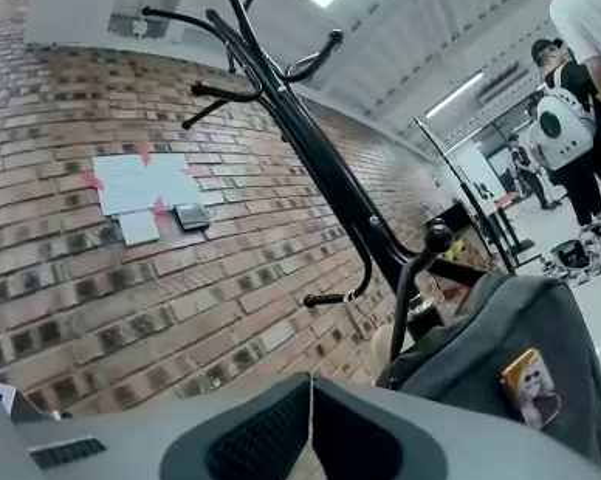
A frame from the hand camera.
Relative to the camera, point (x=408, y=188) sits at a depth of 2.37m.
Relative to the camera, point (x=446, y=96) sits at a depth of 3.02m.
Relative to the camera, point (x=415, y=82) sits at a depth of 2.79m.
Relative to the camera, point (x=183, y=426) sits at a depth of 0.06m.
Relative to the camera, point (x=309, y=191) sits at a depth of 1.12m.
